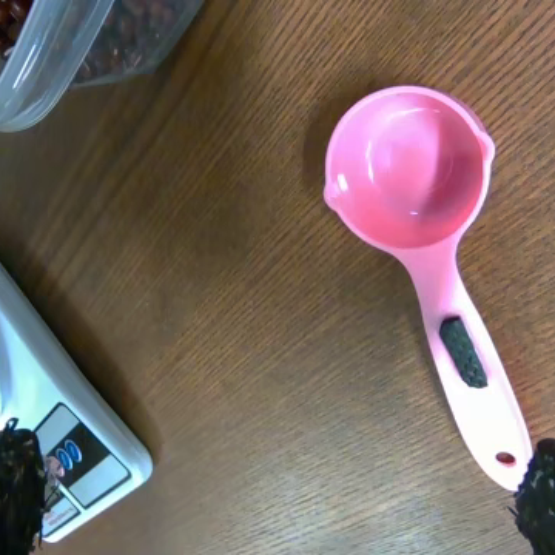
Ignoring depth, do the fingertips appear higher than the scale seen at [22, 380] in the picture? no
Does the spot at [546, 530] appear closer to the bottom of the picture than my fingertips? yes
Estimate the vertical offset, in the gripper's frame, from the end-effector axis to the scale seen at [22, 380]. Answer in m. down: 0.096 m
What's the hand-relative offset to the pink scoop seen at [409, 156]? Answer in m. right: 0.036 m, up: 0.041 m, forward: 0.084 m
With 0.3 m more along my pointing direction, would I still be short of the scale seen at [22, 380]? no
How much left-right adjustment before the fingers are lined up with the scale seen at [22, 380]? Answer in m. left: 0.150 m
